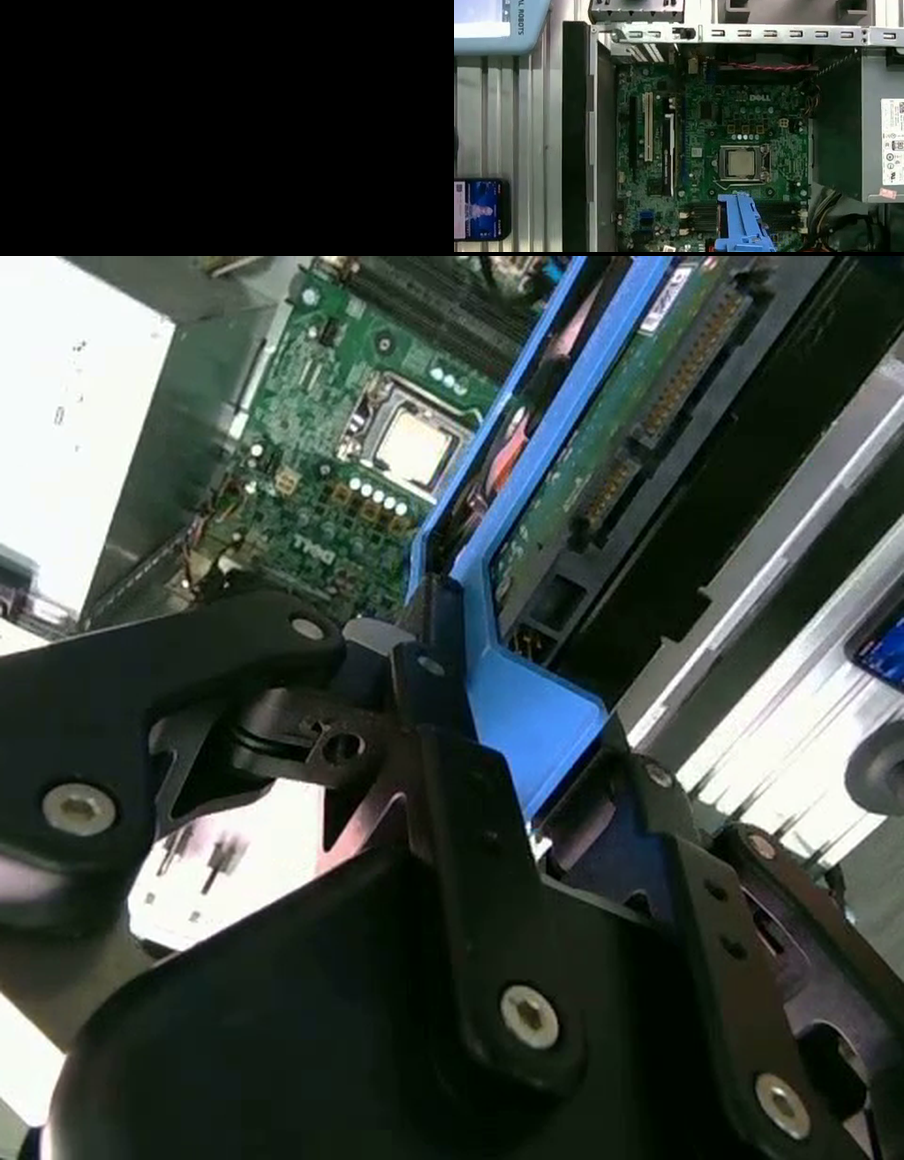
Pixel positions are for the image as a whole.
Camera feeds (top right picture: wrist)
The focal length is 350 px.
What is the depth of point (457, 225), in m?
0.43
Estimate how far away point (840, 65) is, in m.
0.36
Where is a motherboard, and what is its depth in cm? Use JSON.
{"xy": [732, 139], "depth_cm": 44.5}
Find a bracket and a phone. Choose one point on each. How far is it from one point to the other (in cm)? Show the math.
Bracket: at (745, 250), depth ≈ 14.2 cm
Phone: at (472, 210), depth ≈ 43.5 cm
Gap across the image ≈ 32.9 cm
Depth gap = 43.5 − 14.2 = 29.3 cm
Distance = √(gap across the image² + depth gap²) = √(32.9² + 29.3²) = 44.1 cm
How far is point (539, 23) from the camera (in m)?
0.41
